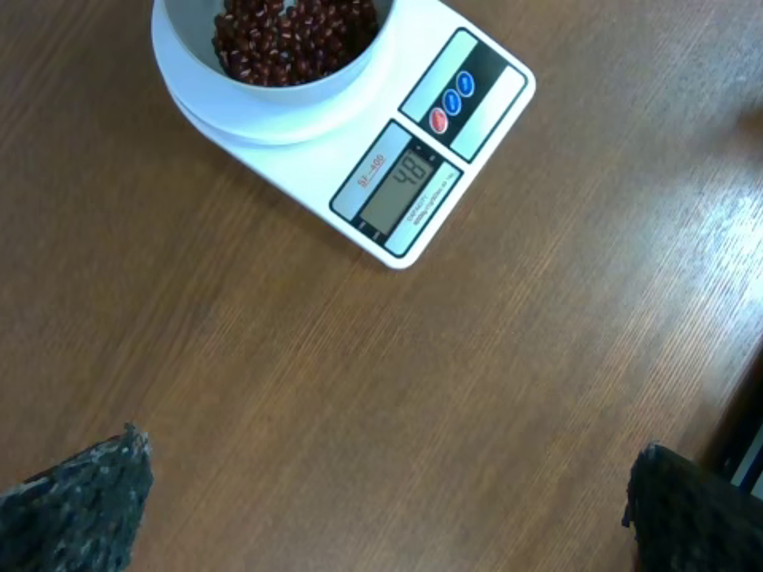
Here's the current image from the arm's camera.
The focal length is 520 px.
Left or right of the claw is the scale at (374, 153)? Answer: left
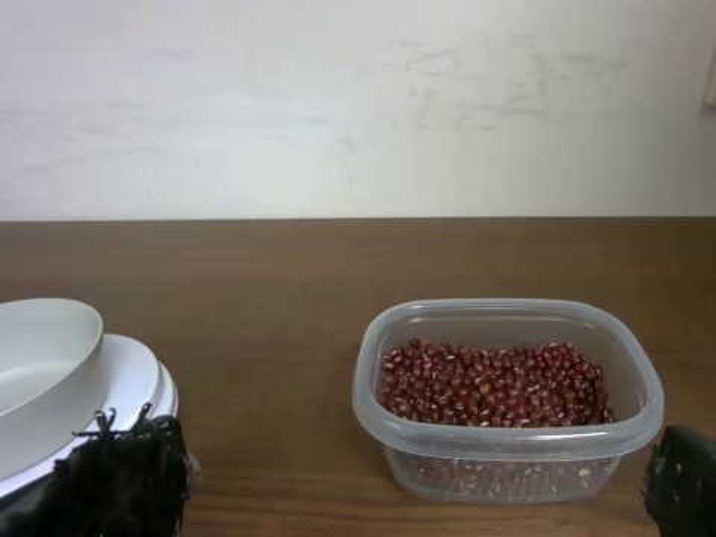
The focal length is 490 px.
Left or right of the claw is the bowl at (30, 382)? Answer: left
